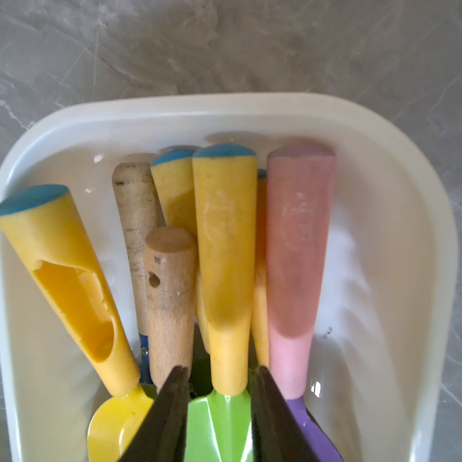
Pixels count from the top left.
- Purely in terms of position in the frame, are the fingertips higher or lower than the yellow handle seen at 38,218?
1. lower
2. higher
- 1
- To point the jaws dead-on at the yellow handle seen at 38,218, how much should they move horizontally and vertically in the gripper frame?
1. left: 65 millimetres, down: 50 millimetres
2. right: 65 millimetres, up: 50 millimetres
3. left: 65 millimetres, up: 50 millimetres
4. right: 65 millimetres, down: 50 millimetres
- 3
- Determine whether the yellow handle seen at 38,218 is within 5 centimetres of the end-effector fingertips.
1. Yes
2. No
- 2
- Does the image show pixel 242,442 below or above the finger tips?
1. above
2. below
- 2
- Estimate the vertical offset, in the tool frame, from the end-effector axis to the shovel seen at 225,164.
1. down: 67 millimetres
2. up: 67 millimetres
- 2
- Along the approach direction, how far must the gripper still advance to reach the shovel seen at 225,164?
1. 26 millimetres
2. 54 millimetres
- 1
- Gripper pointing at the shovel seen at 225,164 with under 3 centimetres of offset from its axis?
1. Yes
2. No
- 2
